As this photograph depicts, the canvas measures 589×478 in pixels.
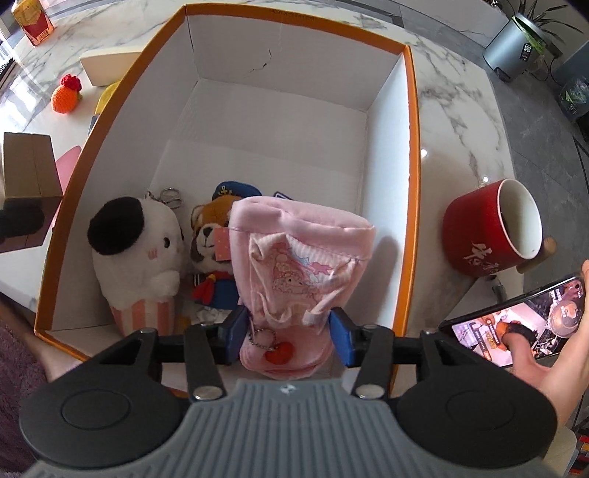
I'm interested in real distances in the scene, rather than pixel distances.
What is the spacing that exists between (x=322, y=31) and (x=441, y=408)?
26.7 centimetres

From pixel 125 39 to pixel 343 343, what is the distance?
1.627 feet

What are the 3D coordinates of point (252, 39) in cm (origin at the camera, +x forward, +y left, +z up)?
(20.6, 3.6, 20.0)

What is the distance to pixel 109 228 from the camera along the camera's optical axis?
0.138 metres

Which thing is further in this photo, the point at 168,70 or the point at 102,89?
the point at 102,89

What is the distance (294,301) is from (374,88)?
23.8 cm

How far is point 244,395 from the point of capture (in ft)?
0.175

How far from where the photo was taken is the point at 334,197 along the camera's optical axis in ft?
0.865

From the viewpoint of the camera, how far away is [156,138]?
0.227m

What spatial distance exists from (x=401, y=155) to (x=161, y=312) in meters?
0.204

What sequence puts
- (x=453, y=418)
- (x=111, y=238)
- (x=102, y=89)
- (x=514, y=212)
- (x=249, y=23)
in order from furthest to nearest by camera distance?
(x=102, y=89) > (x=514, y=212) > (x=249, y=23) > (x=111, y=238) > (x=453, y=418)

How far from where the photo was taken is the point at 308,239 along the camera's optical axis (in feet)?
0.439

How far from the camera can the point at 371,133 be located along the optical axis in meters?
0.263

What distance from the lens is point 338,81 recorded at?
24.7 cm

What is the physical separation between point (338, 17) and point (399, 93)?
0.282 metres

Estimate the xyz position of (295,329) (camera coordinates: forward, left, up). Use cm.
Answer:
(14.2, -0.3, -4.3)

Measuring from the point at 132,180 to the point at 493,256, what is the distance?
13.06 inches

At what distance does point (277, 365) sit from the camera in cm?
14.4

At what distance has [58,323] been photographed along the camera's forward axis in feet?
0.421

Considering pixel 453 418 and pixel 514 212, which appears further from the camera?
pixel 514 212

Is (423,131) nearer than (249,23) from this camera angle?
No

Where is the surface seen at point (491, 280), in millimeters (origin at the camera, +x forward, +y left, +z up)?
(263, -239, -38)

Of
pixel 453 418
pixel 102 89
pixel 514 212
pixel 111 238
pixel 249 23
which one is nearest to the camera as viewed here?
pixel 453 418
